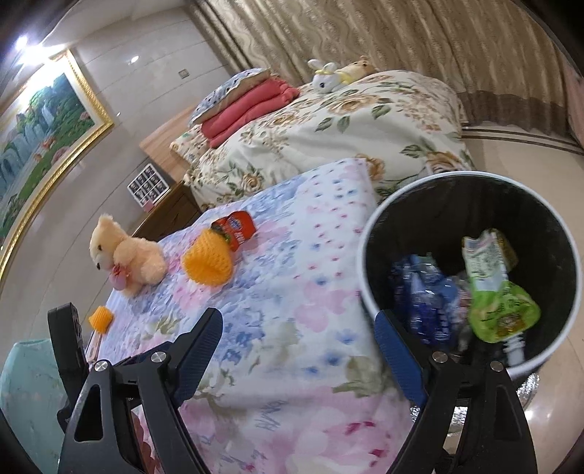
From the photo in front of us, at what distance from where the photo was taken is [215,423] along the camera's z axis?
159mm

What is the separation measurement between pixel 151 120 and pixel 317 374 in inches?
77.42

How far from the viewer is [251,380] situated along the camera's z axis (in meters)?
0.180

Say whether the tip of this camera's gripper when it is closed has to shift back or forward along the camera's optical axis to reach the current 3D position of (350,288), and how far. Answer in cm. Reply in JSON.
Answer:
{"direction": "forward", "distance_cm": 7.0}

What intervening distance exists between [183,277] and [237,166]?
782 mm

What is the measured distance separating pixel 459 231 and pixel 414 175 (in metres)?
0.393

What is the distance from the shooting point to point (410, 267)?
0.183m

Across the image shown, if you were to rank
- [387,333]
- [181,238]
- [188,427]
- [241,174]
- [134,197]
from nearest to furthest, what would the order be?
[387,333]
[188,427]
[181,238]
[241,174]
[134,197]

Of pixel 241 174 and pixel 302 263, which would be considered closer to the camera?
pixel 302 263

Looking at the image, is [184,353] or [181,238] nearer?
[184,353]

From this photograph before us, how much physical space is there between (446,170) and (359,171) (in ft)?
1.056

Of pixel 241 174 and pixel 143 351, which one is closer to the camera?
pixel 143 351

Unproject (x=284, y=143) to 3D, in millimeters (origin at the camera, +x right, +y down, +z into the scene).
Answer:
(-48, -400, 776)

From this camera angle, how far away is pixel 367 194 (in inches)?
12.15

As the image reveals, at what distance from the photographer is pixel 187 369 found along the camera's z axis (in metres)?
0.072

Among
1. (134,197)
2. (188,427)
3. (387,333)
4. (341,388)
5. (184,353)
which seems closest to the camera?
(184,353)

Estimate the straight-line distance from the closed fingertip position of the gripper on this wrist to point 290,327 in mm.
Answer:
83

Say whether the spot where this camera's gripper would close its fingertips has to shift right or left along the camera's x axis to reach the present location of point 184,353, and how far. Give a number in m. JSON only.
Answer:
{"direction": "left", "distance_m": 0.045}

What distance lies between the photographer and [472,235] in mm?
208

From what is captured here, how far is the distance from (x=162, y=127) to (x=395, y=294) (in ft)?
6.037

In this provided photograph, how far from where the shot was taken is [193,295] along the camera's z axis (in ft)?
1.059

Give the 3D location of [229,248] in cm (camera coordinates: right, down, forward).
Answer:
(-10.1, -0.4, 32.4)

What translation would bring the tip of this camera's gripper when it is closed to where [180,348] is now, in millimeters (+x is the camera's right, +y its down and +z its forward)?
(-49, 4, -52)

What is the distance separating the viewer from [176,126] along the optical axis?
4.431 ft

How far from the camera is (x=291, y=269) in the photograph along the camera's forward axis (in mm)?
254

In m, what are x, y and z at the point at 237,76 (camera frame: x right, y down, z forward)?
(-0.334, -0.974, 0.948)

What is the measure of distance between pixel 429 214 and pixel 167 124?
6.015ft
